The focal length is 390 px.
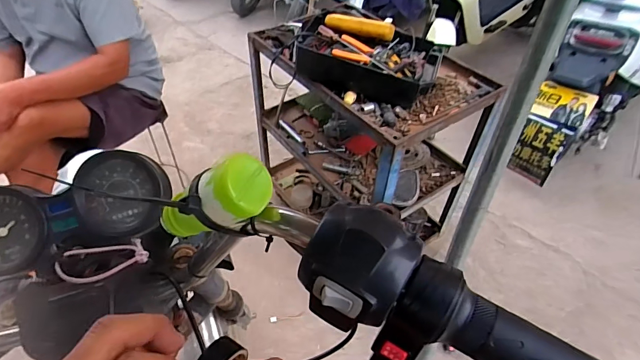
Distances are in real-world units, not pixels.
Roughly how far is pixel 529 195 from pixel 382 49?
3.141ft

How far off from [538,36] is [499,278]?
1.035 m

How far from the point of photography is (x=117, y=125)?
117.2 cm

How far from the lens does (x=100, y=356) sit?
0.204 meters

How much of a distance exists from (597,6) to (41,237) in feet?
5.435

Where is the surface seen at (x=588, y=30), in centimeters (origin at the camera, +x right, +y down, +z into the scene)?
(91.9, -51.3, 141.5)

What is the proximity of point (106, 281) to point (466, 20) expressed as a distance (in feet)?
6.437

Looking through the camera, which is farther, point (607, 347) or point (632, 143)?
point (632, 143)

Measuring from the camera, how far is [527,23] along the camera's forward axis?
2.322m

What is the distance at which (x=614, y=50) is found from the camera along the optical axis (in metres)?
1.364

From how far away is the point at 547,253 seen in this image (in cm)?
142.6

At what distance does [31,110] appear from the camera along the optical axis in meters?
0.945

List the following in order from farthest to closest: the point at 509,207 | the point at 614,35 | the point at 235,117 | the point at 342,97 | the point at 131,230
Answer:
1. the point at 235,117
2. the point at 509,207
3. the point at 614,35
4. the point at 342,97
5. the point at 131,230

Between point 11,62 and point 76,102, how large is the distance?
12.30 inches

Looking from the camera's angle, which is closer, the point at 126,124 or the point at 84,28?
the point at 84,28

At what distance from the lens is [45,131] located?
3.336 ft

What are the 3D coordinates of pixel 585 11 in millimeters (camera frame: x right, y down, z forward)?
(868, -551, 1351)

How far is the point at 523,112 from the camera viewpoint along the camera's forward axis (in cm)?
32.3

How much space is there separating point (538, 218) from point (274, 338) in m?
1.081

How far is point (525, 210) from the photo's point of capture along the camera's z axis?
157.4 cm

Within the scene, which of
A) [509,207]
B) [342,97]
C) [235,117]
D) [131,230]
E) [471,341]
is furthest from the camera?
[235,117]

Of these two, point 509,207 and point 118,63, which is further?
point 509,207

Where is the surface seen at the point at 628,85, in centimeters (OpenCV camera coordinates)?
(111.9, -34.1, 149.8)
